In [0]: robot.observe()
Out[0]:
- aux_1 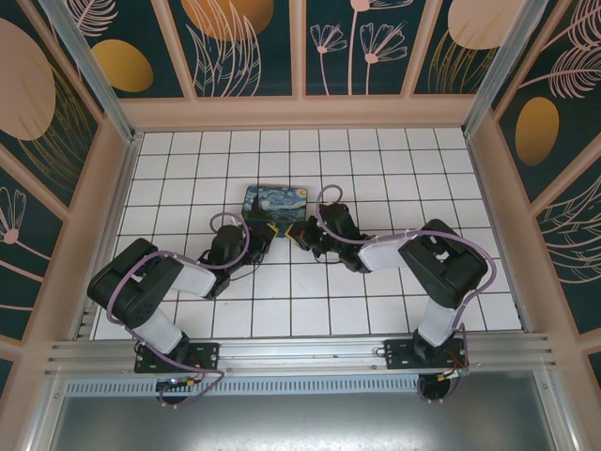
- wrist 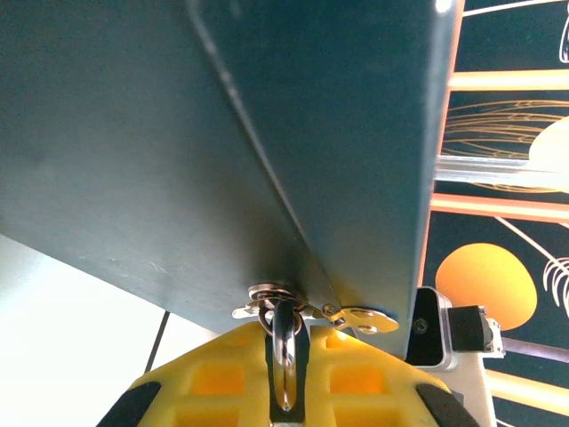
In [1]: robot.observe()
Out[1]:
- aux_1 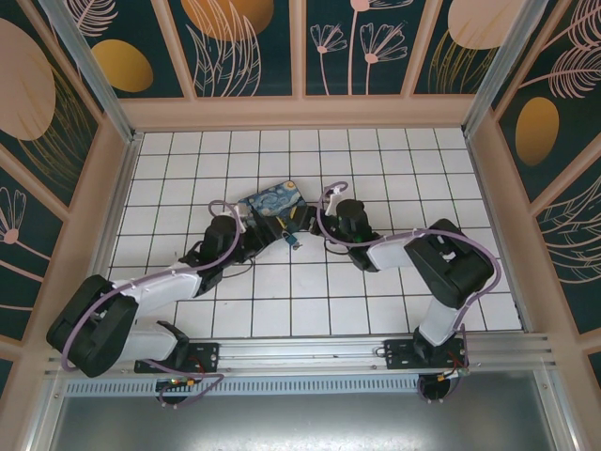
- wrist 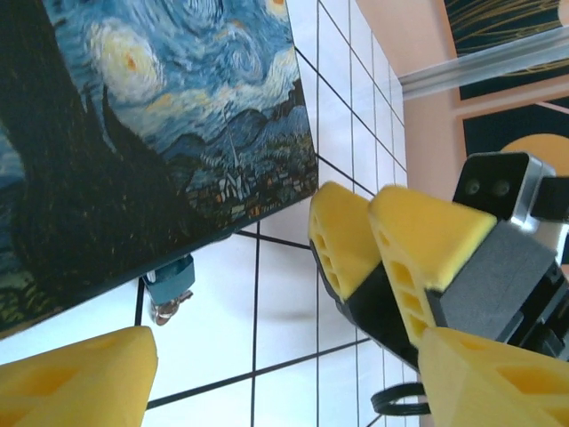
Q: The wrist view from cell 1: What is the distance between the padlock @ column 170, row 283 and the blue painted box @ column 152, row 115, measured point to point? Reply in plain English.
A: Around 9.2 centimetres.
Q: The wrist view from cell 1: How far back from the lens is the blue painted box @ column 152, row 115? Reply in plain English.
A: Around 10.8 centimetres.
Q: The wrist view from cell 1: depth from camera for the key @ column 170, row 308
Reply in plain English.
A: Close to 19.3 centimetres.
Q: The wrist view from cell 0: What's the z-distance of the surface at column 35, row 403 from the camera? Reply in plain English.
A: 9.9 centimetres, roughly.
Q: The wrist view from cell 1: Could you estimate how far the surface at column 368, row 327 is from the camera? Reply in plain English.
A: Around 19.0 centimetres.
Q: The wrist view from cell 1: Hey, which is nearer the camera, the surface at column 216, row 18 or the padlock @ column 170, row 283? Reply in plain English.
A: The surface at column 216, row 18 is closest.
